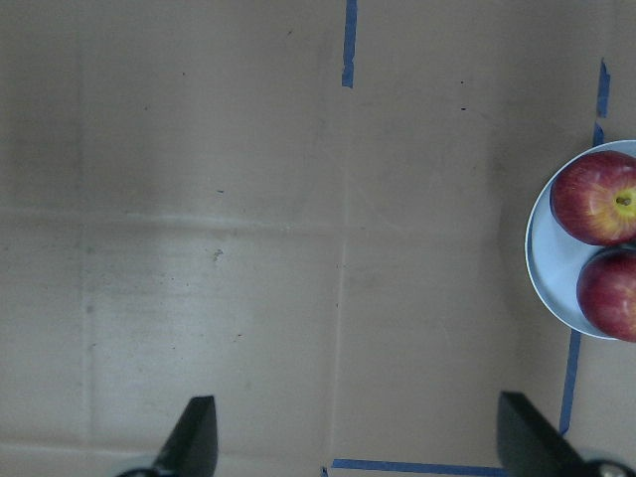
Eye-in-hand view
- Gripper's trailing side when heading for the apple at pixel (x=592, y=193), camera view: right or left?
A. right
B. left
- B
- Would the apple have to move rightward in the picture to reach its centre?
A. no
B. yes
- A
